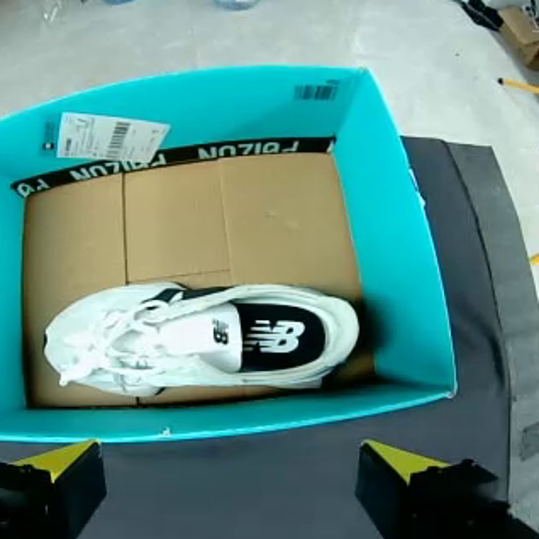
Is the teal shoebox found to the left or right of the white shoe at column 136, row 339 in this wrist-cam image?
Answer: right
Seen in the photo, is the paper tag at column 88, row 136 positioned left or right of the black insole?
Answer: left
Using the white shoe as the anchor, which vertical direction in the image is the paper tag? Answer up or down.
Answer: up
To put the black insole at the paper tag, which way in the frame must it move? Answer with up or down.
Answer: up
In the wrist camera image, which vertical direction is the white shoe from the teal shoebox? Reply with down or up.
Answer: down
Is the measured width of the white shoe below 50 mm?
Answer: No
